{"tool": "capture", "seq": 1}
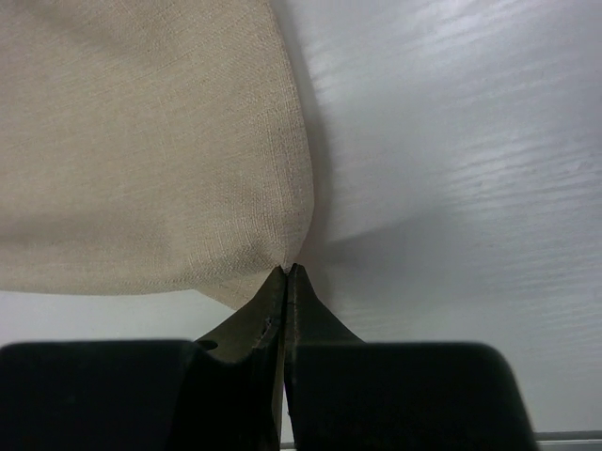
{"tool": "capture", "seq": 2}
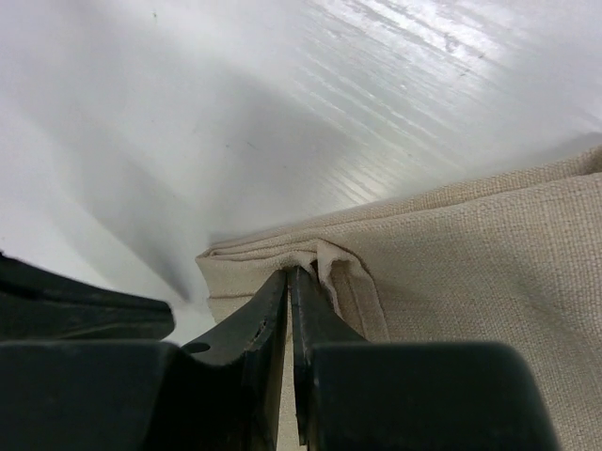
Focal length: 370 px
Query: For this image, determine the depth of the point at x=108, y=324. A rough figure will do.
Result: 6 inches
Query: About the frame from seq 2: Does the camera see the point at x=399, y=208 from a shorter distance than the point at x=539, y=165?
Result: no
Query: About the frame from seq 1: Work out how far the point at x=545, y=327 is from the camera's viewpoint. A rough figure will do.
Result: 6 inches
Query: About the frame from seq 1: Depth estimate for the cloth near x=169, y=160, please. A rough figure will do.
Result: 6 inches
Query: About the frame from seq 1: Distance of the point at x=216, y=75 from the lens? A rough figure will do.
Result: 6 inches
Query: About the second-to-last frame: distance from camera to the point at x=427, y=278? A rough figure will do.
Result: 6 inches
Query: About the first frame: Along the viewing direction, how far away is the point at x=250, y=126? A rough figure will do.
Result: 6 inches
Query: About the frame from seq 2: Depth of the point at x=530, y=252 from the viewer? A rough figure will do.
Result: 4 inches
